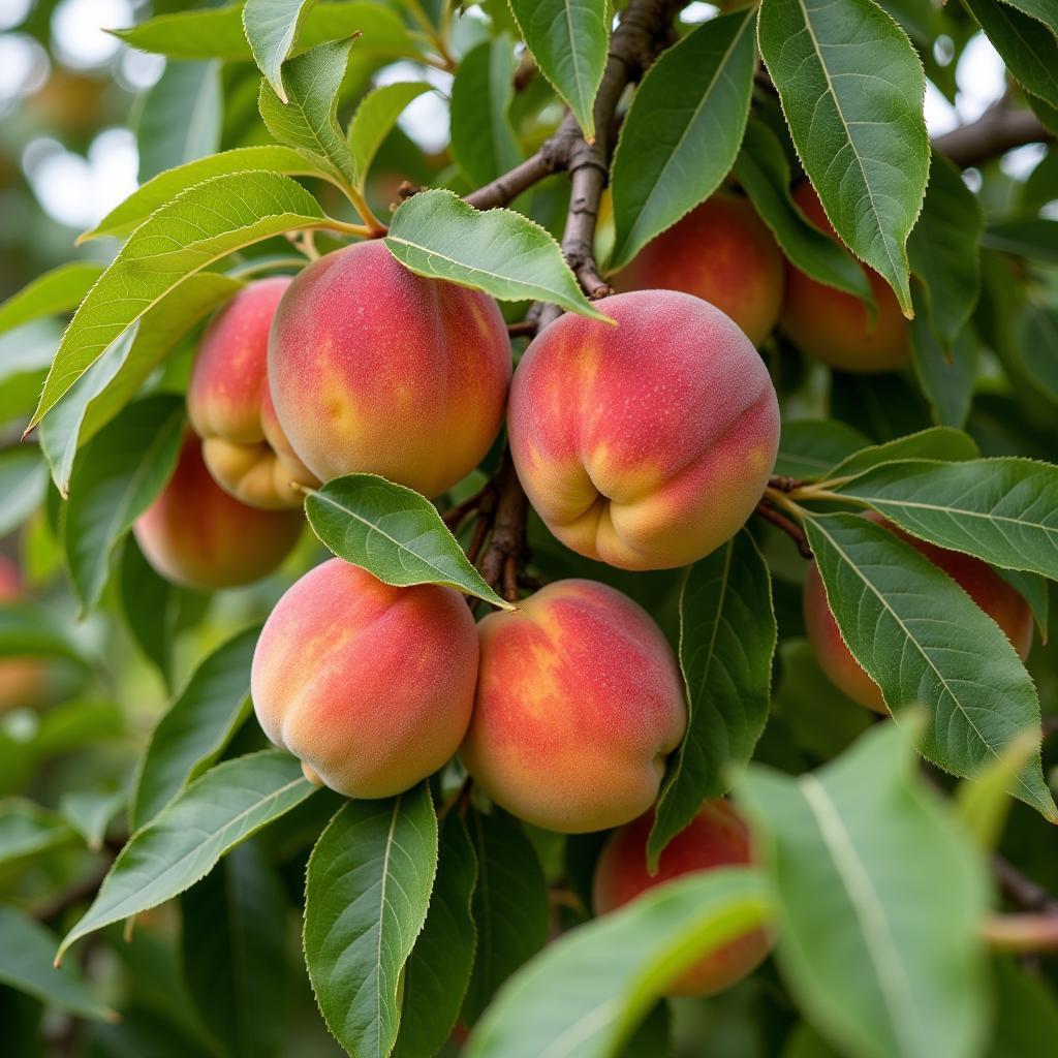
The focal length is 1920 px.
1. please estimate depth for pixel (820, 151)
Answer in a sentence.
Its depth is about 50.7 cm.
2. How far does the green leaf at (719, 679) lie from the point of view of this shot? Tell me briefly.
Somewhere near 53.4 cm.
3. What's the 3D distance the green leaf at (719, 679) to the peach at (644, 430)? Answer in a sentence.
It's about 8.7 cm.
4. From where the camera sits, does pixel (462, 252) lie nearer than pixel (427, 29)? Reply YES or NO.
YES
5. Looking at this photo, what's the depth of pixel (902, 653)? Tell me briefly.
51.7 cm from the camera.
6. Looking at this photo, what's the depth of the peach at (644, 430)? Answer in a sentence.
That's 48.4 cm.
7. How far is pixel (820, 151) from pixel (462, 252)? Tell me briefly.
Around 10.1 cm, point to point.
